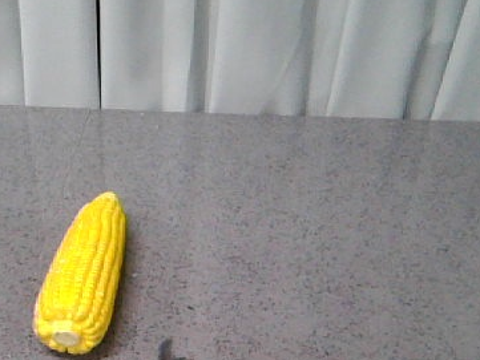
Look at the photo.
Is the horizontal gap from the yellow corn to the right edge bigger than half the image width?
Yes.
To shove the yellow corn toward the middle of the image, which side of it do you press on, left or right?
Left.
